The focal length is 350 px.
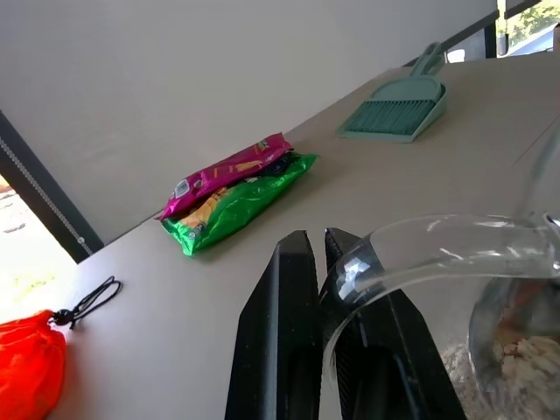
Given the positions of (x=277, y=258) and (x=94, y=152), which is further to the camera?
(x=94, y=152)

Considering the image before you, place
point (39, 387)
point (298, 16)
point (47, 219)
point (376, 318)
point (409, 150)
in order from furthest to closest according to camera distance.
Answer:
point (298, 16) → point (47, 219) → point (409, 150) → point (39, 387) → point (376, 318)

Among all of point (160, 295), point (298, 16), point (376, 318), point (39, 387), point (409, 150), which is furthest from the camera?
point (298, 16)

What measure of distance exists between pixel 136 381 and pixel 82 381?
5.6cm

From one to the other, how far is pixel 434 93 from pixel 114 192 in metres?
0.559

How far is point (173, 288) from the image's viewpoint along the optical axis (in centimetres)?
35.2

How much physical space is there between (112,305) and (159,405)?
6.46 inches

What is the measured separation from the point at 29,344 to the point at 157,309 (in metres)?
0.102

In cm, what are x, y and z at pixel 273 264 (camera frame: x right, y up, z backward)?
(-0.2, -1.1, -7.5)

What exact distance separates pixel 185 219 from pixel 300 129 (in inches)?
11.82

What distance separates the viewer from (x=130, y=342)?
304 mm

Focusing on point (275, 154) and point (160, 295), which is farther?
point (275, 154)

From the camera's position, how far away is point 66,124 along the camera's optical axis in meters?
0.584

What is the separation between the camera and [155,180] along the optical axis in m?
0.677

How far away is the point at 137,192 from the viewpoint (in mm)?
665

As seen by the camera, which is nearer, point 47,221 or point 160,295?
point 160,295

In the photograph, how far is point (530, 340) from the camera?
15.9cm

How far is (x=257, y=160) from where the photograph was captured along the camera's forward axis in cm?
48.6

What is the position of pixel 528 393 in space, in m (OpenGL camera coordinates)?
(0.105, -0.078, -0.147)

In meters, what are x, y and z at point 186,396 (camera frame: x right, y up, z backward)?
(-0.065, -0.126, -0.234)

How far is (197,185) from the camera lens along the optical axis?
46.3cm

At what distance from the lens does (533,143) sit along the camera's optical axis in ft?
1.105

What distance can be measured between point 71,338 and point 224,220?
0.633ft
